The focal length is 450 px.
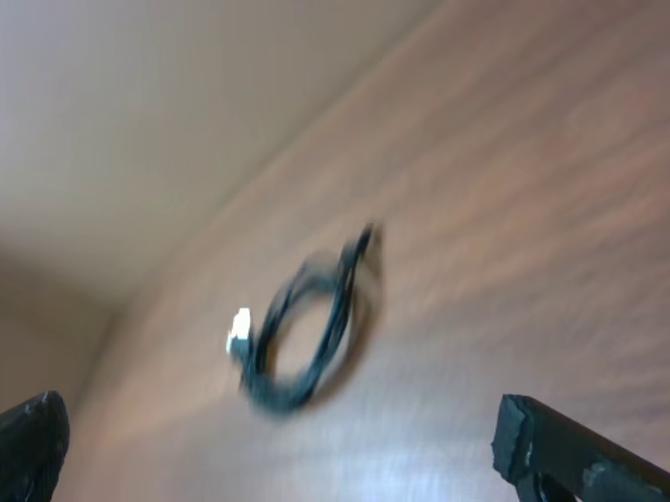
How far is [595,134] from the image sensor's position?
0.266m

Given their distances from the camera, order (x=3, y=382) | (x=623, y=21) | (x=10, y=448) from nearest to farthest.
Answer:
1. (x=10, y=448)
2. (x=623, y=21)
3. (x=3, y=382)

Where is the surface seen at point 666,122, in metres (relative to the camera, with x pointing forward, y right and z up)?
(0.239, 0.162, 0.064)

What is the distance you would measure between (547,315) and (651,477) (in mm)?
176

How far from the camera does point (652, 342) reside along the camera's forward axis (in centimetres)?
19.3

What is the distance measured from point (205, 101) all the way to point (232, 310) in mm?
311

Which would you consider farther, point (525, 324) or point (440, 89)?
point (440, 89)

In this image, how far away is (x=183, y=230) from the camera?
2.740 ft

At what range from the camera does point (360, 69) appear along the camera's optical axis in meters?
0.591

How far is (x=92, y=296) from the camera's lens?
1.013 m

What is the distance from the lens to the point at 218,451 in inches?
15.36

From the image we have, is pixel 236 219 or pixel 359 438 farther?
pixel 236 219

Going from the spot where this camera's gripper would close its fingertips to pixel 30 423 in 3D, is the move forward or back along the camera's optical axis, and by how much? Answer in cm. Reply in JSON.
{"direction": "back", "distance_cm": 1.9}

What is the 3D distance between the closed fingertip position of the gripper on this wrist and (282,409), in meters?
0.274

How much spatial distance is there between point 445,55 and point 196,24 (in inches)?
12.36

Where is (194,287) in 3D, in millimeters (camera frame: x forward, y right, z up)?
(675, -215, -57)

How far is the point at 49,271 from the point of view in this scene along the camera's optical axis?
37.35 inches

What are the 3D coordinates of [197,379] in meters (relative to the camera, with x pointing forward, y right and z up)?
(0.500, -0.157, -0.147)

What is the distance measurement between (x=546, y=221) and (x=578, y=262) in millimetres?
35

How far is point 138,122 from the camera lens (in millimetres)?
660

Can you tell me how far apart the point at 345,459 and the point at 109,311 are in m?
0.945

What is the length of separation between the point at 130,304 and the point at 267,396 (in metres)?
0.716

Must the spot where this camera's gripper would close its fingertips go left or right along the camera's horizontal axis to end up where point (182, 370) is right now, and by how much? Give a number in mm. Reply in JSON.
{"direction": "left", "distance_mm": 181}

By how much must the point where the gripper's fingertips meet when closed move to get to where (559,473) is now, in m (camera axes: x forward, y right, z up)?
(-0.013, 0.048, -0.003)

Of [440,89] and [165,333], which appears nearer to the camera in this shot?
[440,89]

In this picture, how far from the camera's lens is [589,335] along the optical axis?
212 mm

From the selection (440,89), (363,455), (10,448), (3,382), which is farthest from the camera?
(3,382)
